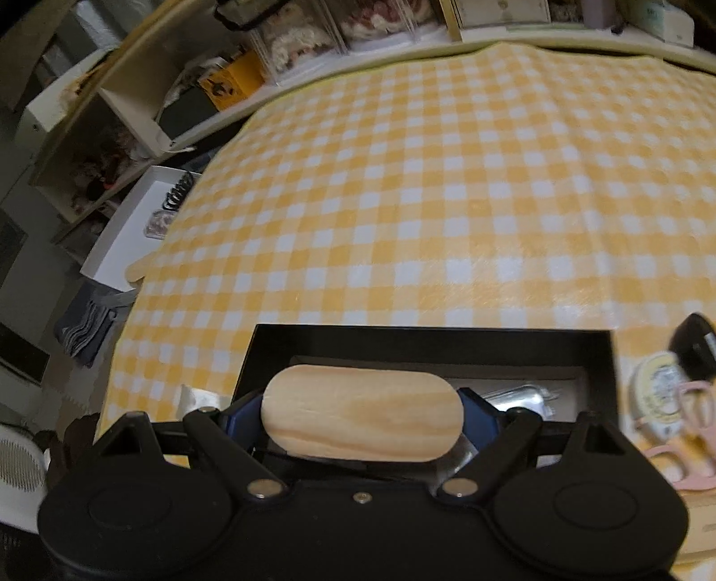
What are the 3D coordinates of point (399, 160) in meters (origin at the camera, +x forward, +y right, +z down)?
(0.312, 0.035, -0.151)

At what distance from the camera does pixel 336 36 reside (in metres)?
0.468

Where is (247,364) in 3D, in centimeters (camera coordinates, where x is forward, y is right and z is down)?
(18.5, -6.9, 3.2)

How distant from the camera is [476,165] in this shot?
0.914 ft

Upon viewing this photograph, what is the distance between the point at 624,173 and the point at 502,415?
28.5cm

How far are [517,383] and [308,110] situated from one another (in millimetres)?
457

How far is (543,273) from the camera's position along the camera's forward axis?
0.717 ft

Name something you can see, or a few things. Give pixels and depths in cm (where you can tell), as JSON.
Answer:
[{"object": "round tin", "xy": [656, 380]}, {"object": "oval wooden block", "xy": [363, 420], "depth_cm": 11.9}, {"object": "box", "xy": [430, 342], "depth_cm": 17.2}]

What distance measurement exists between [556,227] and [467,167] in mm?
103

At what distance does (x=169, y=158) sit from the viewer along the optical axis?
645mm

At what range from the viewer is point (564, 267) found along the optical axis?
0.703 feet

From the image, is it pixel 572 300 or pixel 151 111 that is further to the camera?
pixel 151 111

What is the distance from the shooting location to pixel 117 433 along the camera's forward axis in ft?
0.222

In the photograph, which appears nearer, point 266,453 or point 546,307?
point 266,453

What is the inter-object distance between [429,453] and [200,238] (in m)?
0.364

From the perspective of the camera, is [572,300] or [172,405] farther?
[172,405]

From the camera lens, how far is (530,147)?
0.267m

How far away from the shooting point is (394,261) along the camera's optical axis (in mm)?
262
